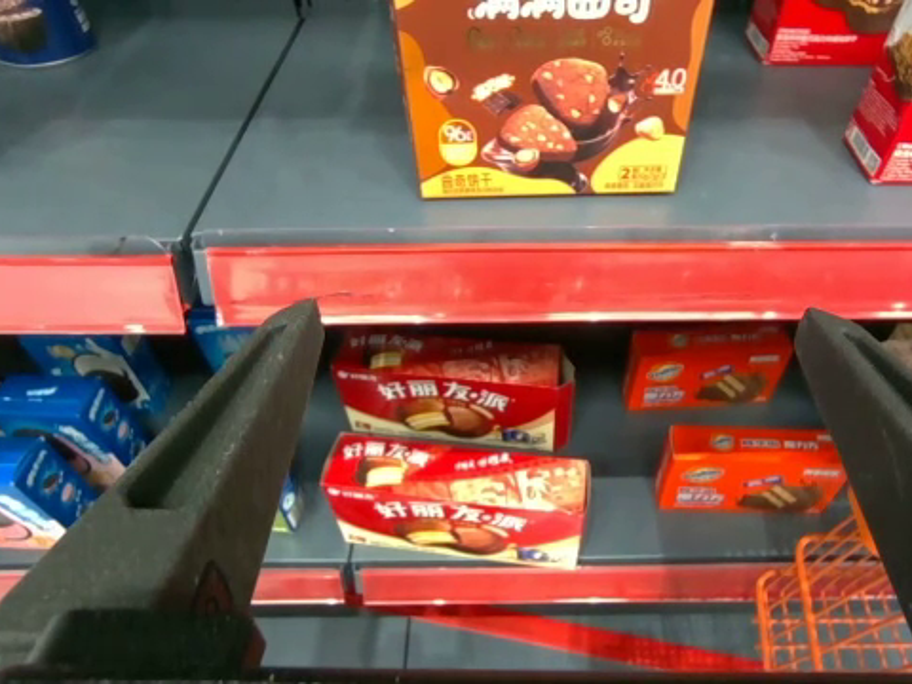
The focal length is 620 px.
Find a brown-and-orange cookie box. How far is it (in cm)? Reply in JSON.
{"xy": [449, 500], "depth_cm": 50.7}
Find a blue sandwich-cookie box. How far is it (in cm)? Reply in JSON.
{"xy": [114, 360], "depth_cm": 58.8}
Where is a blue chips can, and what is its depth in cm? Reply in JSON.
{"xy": [38, 35], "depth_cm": 39.5}
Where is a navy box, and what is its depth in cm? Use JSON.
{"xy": [0, 481], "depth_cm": 50.0}
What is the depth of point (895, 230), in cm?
30.2
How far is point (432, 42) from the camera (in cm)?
25.3
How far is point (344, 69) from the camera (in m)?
0.413
